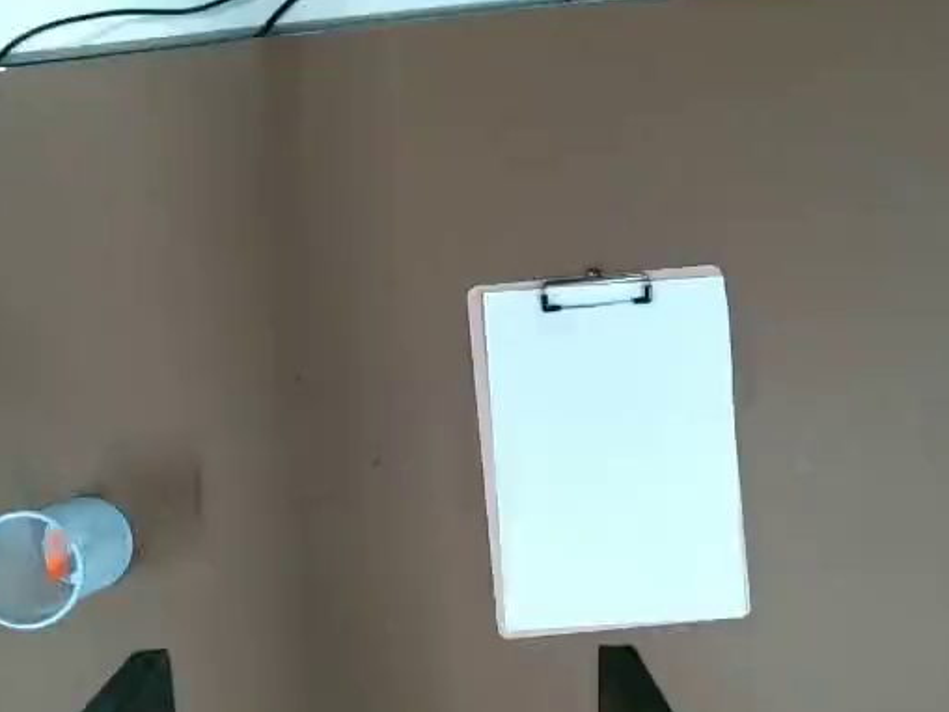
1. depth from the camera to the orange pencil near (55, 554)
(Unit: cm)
approximately 58.6 cm
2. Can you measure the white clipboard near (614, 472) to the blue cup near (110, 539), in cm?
approximately 43.3 cm
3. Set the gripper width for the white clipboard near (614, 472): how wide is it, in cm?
approximately 22.2 cm
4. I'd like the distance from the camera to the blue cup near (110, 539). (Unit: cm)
approximately 60.2 cm
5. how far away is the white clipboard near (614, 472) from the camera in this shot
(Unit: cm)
approximately 63.1 cm
